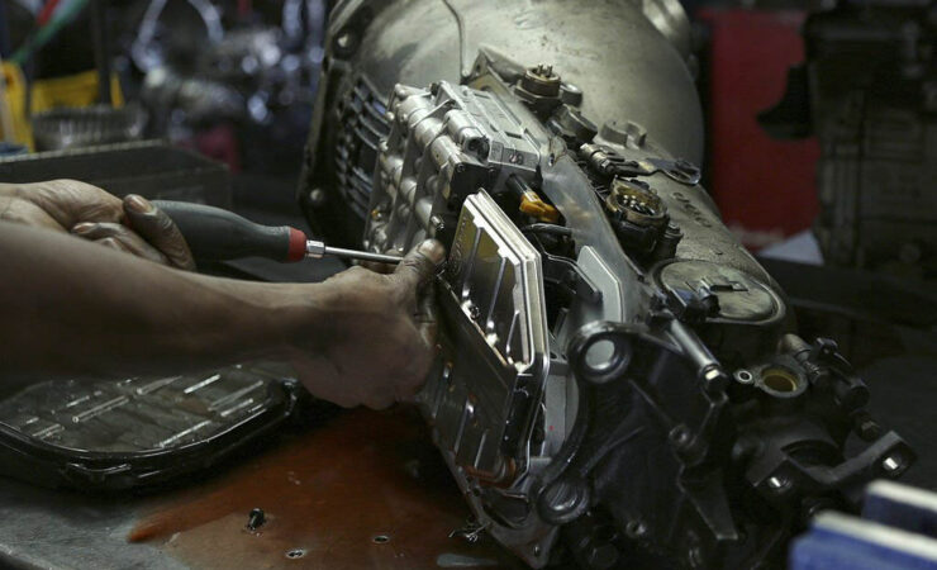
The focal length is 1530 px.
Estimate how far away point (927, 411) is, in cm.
142.1
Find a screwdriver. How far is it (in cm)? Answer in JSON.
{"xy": [250, 236], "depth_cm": 116.5}
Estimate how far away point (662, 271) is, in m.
1.04
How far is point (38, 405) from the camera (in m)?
1.32
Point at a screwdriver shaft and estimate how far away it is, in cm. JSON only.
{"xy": [347, 253], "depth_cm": 117.5}
